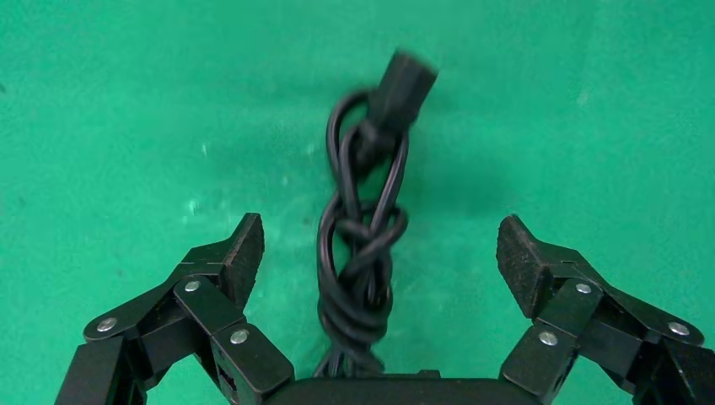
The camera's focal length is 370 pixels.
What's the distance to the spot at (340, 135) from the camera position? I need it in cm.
I'd say 18.6 cm.
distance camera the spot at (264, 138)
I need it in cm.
The camera is 19.0 cm from the spot at (264, 138).
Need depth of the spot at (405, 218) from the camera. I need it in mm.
Maybe 173 mm.
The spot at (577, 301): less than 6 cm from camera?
No
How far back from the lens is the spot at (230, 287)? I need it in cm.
Estimated at 11.9 cm.
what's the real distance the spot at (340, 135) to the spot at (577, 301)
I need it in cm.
It's about 12.7 cm.
